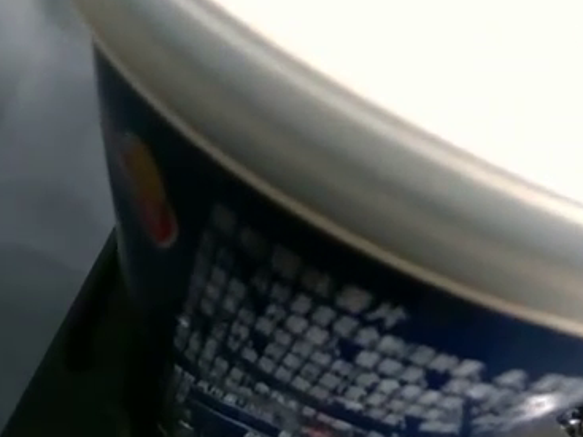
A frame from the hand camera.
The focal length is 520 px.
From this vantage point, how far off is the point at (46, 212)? Looks like 8.7 inches.
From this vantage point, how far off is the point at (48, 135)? Looks like 9.5 inches.
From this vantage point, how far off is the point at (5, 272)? Looks like 8.0 inches.
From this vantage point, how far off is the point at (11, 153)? Looks like 9.1 inches.
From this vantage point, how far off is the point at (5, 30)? Looks like 10.5 inches.
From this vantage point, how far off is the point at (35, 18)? Looks like 10.9 inches.
